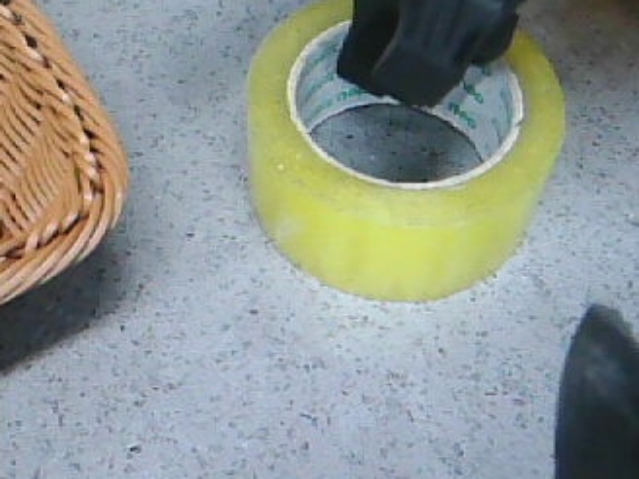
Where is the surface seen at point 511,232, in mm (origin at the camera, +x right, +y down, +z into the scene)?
(65, -2, 327)

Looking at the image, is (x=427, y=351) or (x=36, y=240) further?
(x=427, y=351)

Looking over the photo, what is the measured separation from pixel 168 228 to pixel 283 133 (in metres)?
0.063

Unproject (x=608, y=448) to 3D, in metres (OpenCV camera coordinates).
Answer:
(0.030, 0.022, 0.102)

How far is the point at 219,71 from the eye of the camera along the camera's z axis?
39.6 cm

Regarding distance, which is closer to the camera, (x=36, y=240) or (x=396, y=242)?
(x=36, y=240)

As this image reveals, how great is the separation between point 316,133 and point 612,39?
0.138 m

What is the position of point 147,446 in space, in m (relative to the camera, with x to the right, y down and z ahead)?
(-0.055, 0.066, 0.305)

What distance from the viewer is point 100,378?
31.7 cm

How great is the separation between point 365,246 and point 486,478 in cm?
8.2

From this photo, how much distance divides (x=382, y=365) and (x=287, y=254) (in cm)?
5.2

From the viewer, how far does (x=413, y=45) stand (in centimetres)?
26.9

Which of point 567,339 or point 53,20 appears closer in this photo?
point 567,339

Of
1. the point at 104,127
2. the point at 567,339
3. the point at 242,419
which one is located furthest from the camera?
the point at 567,339

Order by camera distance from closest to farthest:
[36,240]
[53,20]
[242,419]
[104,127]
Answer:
[36,240] → [104,127] → [242,419] → [53,20]

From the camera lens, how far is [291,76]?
0.331 m

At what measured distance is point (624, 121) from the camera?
0.388m

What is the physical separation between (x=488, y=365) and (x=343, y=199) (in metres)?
0.077

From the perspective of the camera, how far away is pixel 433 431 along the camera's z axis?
0.313 m

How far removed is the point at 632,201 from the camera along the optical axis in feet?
1.203

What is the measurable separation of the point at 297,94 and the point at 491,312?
0.338 feet

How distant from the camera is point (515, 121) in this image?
1.064ft

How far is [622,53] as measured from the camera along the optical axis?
40.8 centimetres
